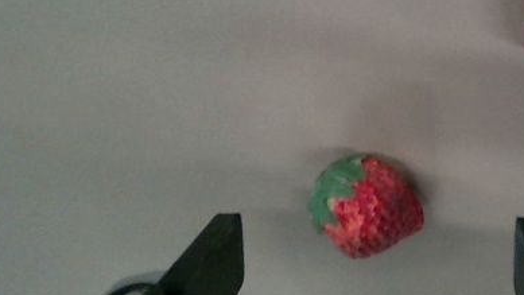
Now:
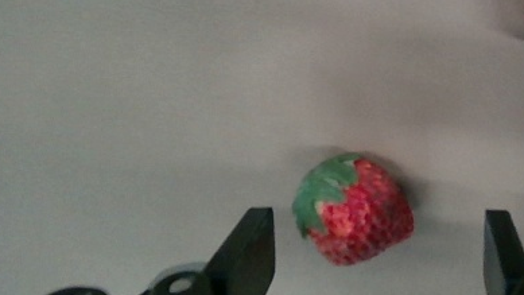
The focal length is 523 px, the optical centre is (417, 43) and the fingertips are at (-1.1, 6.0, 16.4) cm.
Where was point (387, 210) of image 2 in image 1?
[394, 203]
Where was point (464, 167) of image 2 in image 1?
[472, 166]
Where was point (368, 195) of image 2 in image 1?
[376, 190]
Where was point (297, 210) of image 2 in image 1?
[311, 208]
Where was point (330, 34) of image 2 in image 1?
[346, 43]
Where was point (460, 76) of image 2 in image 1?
[469, 81]
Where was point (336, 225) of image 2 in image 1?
[347, 219]
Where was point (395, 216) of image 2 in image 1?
[403, 208]
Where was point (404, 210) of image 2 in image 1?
[413, 203]
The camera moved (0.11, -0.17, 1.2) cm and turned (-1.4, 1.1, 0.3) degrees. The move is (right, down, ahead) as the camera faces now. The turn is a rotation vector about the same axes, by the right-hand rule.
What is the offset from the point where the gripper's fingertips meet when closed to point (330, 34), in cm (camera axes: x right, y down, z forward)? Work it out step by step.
In image 1: (346, 43)
Lens distortion: small, but the parallax is too slight for a reliable depth
Depth by eye ≈ 16.3 cm
Right of the camera = (x − centre x) × depth / focal length = (330 − 417) × 16.3 / 523 = -2.7 cm
Down from the camera = (y − centre y) × depth / focal length = (34 − 43) × 16.3 / 523 = -0.3 cm
Offset = (right, down, depth) − fingertips = (-2.7, -0.3, 16.3) − (-1.1, 6.0, 16.4) = (-1.6, -6.3, -0.1) cm
Between the fingers? no
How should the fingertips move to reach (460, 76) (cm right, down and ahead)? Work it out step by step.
In image 1: (469, 81)
Lens distortion: small
Without the rotation = (469, 81) rotated by (1.4, -1.1, -0.3) degrees = (459, 68)
Parallax in y = 68 − 76 = -8 px, too small to triangulate
Depth by eye ≈ 16.5 cm
Right of the camera = (x − centre x) × depth / focal length = (460 − 417) × 16.5 / 523 = 1.4 cm
Down from the camera = (y − centre y) × depth / focal length = (76 − 43) × 16.5 / 523 = 1.0 cm
Offset = (right, down, depth) − fingertips = (1.4, 1.0, 16.5) − (-1.1, 6.0, 16.4) = (2.5, -5.0, 0.1) cm
Between the fingers? no
